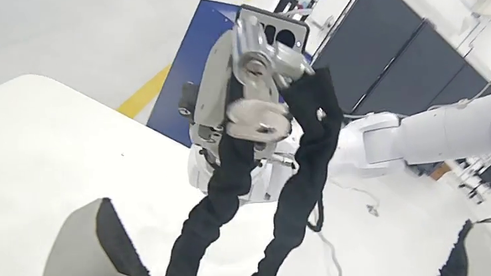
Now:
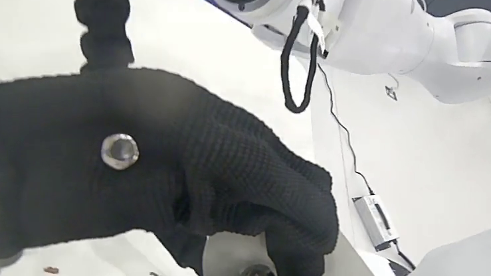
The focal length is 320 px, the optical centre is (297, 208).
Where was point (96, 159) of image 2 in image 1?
moved
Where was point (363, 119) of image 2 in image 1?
[347, 235]
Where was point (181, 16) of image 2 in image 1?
[176, 165]
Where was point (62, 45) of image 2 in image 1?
[84, 190]
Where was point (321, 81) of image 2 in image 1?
hidden
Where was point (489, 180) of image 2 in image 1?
out of view
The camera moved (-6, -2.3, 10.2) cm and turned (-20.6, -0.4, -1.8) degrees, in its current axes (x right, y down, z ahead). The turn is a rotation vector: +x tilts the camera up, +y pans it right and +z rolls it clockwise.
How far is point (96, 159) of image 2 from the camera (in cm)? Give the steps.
Same point in image 1: it moved, so can't triangulate
Depth by eye ≈ 6.4 cm
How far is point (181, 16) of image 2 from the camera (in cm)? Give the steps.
Same point in image 1: (176, 165)
Lens distortion: too large to triangulate
Depth by eye ≈ 49.9 cm
